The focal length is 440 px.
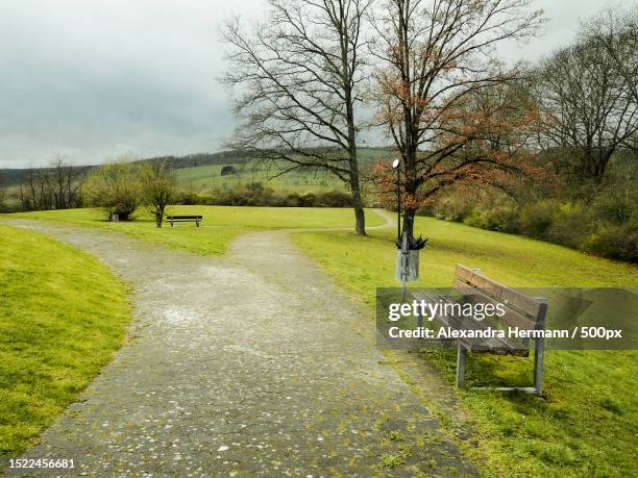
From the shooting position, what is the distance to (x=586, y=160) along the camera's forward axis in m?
37.0

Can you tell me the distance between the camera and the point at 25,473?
4.00 m

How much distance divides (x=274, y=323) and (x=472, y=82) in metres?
20.0

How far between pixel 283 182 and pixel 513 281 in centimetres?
6227

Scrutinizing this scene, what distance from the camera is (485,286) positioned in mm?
7363

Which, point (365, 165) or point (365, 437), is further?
point (365, 165)

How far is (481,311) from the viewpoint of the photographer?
7.33 meters

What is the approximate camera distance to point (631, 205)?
84.8 ft

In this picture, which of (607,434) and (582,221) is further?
(582,221)

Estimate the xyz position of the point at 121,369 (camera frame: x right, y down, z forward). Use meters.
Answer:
(-2.93, 1.93, 6.50)

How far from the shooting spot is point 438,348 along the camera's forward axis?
7.64 metres

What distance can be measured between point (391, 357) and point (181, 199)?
61185 mm

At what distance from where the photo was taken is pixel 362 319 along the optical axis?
951cm

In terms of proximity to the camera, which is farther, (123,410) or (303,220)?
(303,220)

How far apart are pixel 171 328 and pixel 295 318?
99.4 inches

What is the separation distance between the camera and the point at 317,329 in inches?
341

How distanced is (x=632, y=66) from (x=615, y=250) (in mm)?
13865

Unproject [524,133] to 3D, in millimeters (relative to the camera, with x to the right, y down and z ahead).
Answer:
(11052, -5652, 23500)

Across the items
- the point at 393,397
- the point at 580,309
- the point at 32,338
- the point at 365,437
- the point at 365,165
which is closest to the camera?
the point at 365,437

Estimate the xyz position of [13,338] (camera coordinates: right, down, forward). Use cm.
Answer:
(-465, 152, 665)

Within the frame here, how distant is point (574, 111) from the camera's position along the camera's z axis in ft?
119

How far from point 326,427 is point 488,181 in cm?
2118

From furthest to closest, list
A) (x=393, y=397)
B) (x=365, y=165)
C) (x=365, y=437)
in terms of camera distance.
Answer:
(x=365, y=165) > (x=393, y=397) > (x=365, y=437)
